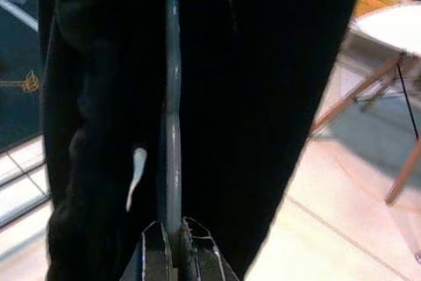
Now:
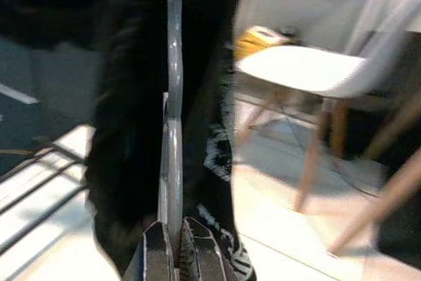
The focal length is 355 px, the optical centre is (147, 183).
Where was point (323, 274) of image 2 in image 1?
[403, 279]
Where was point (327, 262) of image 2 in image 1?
[412, 268]
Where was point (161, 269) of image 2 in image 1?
on the gripper
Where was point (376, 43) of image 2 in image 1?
out of view
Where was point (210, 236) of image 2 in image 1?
on the gripper
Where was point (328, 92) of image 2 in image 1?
out of view
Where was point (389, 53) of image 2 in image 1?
out of view
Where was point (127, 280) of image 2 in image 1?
on the gripper
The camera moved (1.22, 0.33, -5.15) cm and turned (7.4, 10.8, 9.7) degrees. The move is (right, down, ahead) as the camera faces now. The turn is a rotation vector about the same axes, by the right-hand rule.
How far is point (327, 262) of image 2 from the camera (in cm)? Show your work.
Same point in image 1: (412, 268)
Lens distortion: small
With the camera's turn undone = (412, 268) rotated by (-7.4, -10.8, -9.7) degrees = (339, 268)
Parallax in x = 339 − 327 = 12 px
Pixels from centre = 339 − 147 = 192 px
Depth = (focal length × move right − pixels from centre × move ahead) / parallax = (355 × 1.22 − 192 × (-5.15)) / 12 = (433.1 − (-988.8)) / 12 = 1421.9 / 12 = 118.5 cm
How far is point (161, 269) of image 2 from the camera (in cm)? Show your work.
Same point in image 1: it moves with the camera, so can't triangulate
Estimated depth ≈ 7.9 cm
